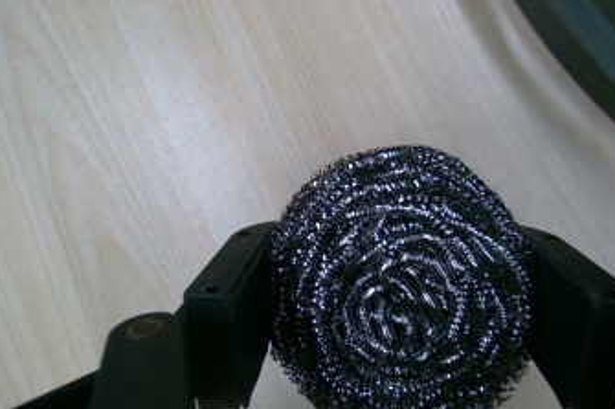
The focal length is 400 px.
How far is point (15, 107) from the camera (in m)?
0.142
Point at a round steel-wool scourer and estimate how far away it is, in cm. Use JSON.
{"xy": [402, 248], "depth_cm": 6.6}
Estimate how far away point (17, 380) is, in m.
0.139
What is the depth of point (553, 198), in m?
0.132
